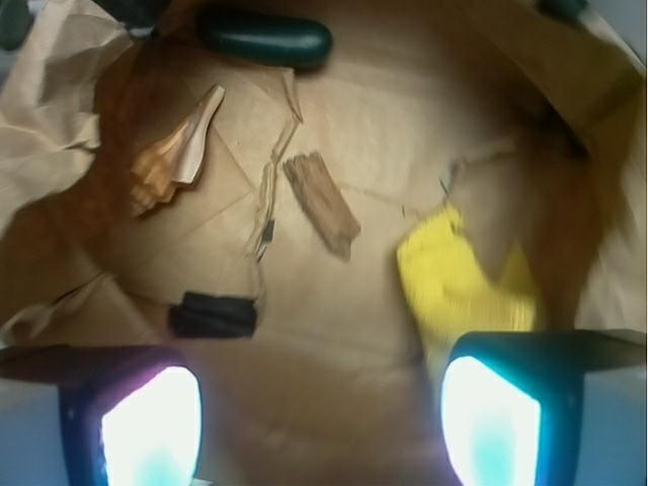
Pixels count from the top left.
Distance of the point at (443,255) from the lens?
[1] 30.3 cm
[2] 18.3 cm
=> 2
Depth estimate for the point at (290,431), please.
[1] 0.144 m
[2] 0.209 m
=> 2
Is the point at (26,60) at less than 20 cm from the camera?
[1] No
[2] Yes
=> 2
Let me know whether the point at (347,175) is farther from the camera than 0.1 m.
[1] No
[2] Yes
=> 2
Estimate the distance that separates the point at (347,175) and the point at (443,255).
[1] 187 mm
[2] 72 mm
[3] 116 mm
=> 2
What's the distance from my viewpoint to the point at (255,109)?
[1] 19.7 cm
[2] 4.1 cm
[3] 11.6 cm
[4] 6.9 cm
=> 1
